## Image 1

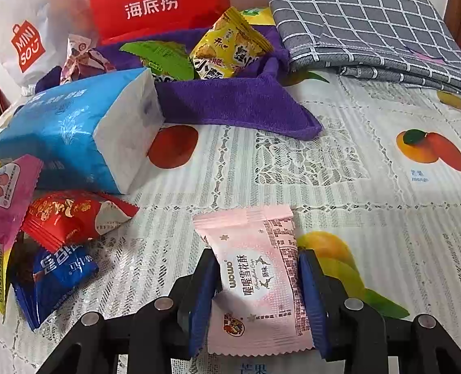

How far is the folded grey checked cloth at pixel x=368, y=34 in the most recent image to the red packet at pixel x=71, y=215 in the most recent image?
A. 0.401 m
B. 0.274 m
A.
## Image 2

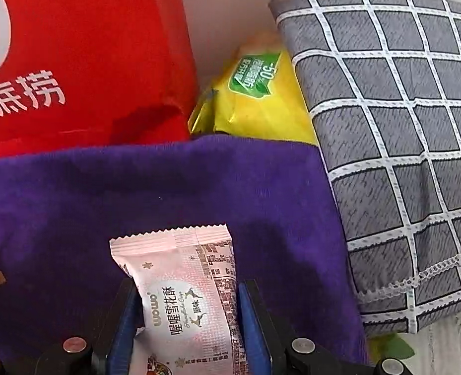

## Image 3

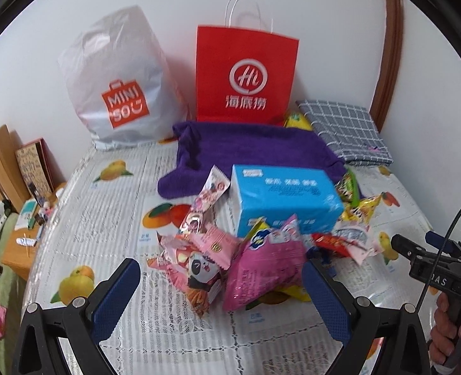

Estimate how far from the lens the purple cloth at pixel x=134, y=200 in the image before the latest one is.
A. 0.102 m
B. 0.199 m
B.
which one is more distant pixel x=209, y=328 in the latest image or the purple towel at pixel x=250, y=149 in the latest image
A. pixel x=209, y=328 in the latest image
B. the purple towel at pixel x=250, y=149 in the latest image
B.
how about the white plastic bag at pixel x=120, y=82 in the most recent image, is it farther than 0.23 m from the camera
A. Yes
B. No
A.
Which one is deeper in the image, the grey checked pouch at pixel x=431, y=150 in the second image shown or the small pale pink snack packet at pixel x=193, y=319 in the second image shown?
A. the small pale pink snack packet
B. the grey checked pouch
B.
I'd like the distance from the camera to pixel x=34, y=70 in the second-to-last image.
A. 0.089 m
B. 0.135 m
B.
